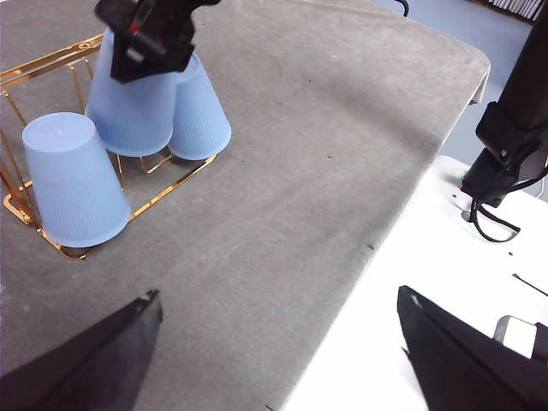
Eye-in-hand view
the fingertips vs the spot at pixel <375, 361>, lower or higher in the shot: higher
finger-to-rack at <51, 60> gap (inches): 13.6
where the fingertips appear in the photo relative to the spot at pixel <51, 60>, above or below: below
